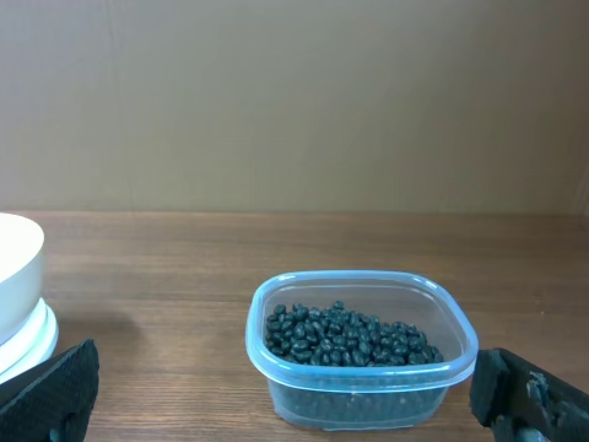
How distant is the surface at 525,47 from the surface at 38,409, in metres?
0.663 m
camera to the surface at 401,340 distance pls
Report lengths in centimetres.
30.8 cm
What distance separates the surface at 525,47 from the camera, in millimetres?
550 mm
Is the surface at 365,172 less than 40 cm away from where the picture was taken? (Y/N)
N
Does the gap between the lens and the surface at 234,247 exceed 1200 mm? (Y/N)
N
